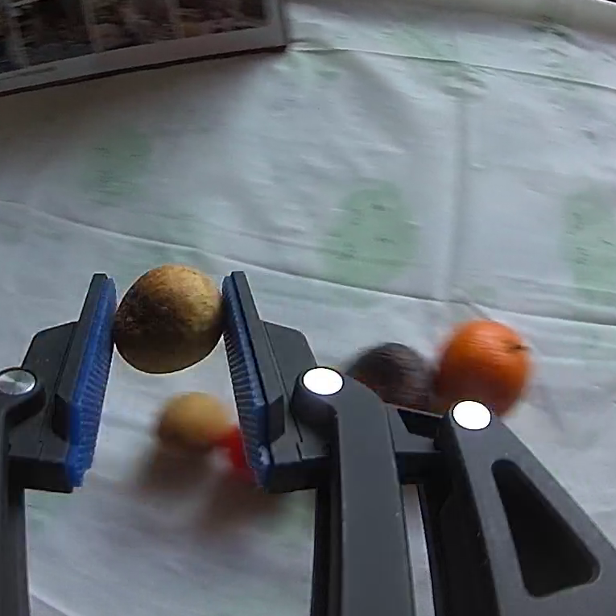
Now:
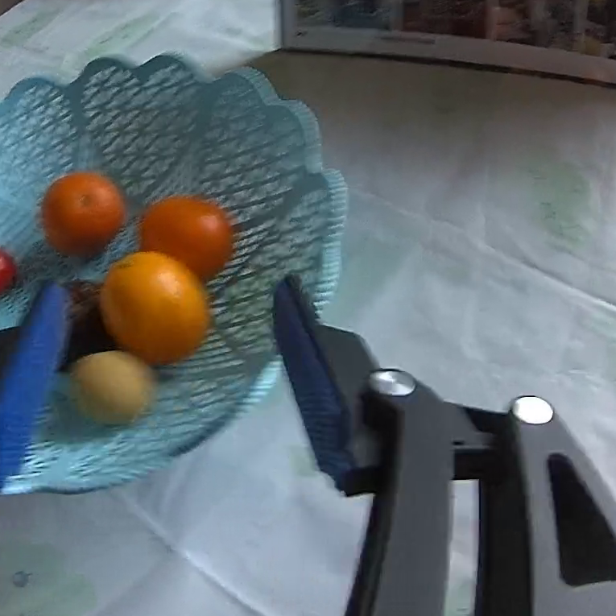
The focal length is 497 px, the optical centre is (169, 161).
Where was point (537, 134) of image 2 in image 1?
[121, 117]
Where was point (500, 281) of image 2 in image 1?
[44, 235]
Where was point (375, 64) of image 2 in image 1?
[16, 97]
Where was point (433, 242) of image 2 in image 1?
[3, 218]
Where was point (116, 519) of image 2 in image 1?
out of view
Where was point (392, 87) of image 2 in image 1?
[20, 112]
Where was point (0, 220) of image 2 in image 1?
out of view
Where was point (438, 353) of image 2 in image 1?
out of view
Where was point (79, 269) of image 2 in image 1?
out of view
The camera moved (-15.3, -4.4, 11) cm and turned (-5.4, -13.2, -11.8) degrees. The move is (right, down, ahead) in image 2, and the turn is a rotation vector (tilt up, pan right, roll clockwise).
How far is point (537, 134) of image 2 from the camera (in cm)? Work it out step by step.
Match in image 1: (121, 117)
Lens distortion: too large to triangulate
Estimated depth ≈ 22.3 cm
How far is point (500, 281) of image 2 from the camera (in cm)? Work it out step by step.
Match in image 1: (44, 235)
Lens distortion: too large to triangulate
Estimated depth ≈ 17.3 cm
